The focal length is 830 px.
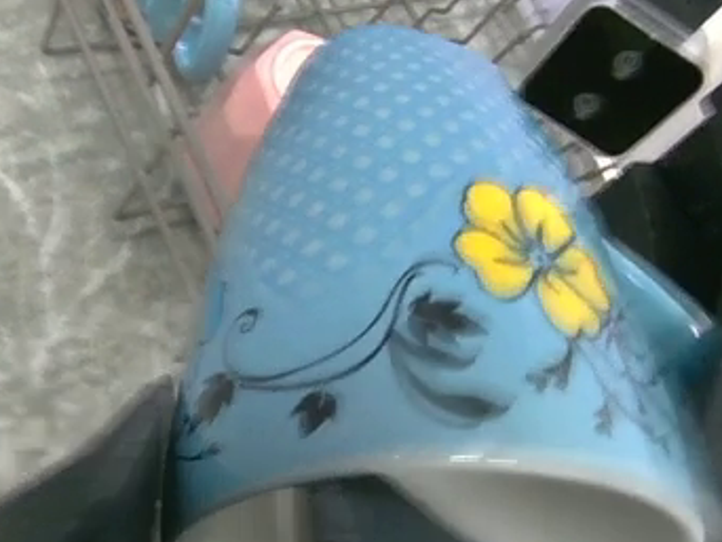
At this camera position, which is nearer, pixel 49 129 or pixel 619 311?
pixel 619 311

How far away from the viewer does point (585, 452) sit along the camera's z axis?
10.6 cm

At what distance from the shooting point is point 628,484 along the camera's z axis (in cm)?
11.0

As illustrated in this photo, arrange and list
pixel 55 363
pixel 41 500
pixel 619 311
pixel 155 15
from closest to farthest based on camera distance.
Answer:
pixel 41 500, pixel 619 311, pixel 55 363, pixel 155 15

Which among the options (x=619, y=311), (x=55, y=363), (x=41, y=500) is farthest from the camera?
(x=55, y=363)

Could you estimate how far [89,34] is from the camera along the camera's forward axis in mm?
527

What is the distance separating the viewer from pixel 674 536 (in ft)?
0.423

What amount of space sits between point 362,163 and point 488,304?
0.032 metres

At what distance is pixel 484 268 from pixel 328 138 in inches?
1.47

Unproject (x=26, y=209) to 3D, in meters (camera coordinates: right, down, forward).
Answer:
(-0.194, -0.036, 0.464)

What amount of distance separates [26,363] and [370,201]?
14.42 inches

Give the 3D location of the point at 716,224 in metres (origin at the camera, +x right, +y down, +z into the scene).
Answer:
(0.092, -0.012, 0.227)

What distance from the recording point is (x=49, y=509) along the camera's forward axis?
85 millimetres

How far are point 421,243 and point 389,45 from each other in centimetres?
5.5

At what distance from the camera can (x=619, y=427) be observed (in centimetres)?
11.2

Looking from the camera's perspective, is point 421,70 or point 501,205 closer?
point 501,205

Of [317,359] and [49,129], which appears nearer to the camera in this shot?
[317,359]

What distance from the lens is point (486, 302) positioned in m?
0.113

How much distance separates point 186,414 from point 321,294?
1.07 inches

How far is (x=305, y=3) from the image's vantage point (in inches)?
25.14

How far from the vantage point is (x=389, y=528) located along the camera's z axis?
0.085 m

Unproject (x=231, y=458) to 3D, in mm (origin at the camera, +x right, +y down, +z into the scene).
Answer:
(-17, 25, 106)

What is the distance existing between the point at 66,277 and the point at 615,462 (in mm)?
410
